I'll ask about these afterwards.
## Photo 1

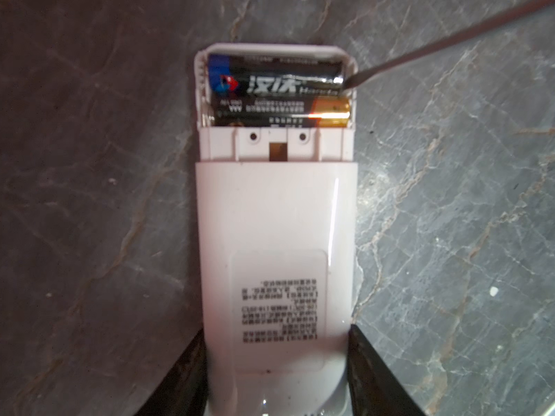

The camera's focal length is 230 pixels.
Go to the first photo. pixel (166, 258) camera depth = 90 millimeters
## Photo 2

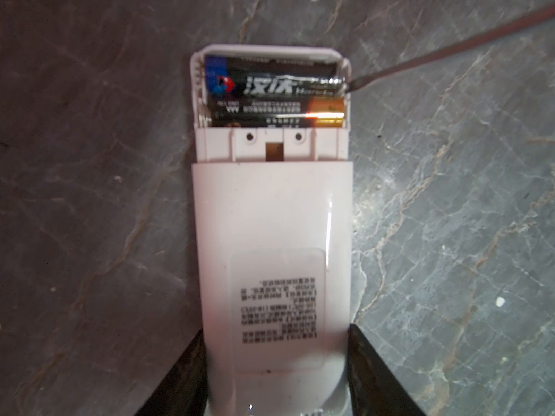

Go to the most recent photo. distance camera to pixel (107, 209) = 85 millimeters
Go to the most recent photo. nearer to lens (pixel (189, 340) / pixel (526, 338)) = pixel (189, 340)
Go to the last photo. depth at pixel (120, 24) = 76 millimeters
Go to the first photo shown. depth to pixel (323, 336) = 82 millimeters
